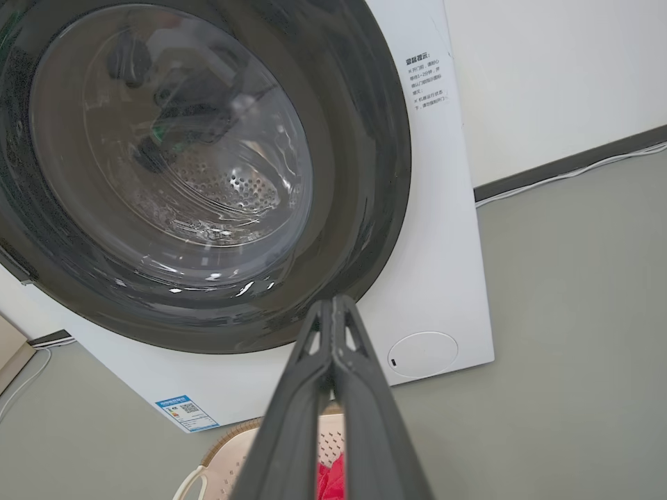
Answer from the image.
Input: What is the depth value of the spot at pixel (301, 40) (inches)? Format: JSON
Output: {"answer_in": 10.7}
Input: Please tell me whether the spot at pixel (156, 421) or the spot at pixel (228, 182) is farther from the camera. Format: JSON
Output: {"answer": "spot at pixel (156, 421)"}
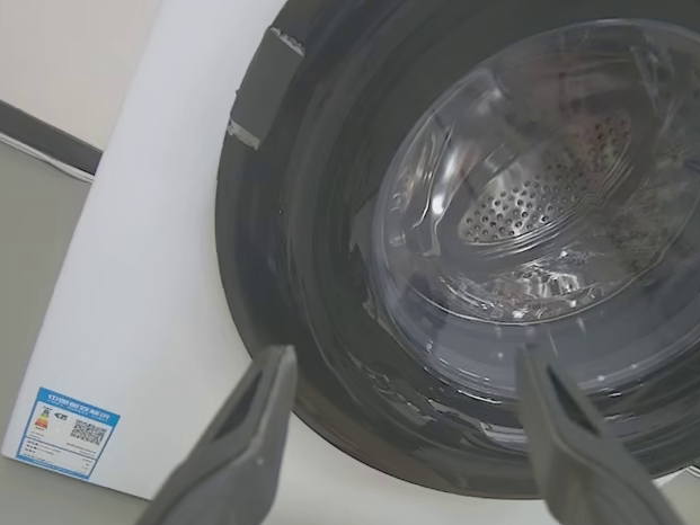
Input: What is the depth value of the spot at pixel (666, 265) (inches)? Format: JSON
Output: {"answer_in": 16.7}
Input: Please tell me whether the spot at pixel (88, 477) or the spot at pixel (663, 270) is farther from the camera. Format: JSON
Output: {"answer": "spot at pixel (88, 477)"}
